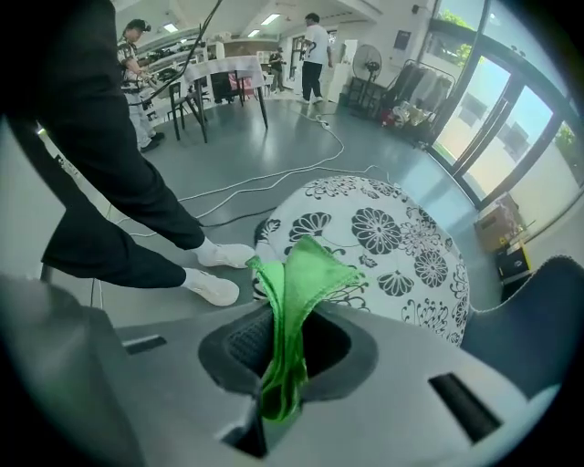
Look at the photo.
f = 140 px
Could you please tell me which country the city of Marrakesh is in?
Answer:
Morocco
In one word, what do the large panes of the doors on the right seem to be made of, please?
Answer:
Glass
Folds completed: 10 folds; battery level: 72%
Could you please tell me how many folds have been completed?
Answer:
10 folds
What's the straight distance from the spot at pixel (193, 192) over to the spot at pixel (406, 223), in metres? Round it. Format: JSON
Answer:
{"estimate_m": 1.01}
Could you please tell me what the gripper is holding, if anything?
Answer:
A green cloth
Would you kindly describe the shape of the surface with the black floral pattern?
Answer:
Round
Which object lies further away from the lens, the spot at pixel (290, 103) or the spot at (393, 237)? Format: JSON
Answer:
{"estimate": "spot at pixel (290, 103)"}
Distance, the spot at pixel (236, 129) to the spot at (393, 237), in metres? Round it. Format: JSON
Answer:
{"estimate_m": 1.68}
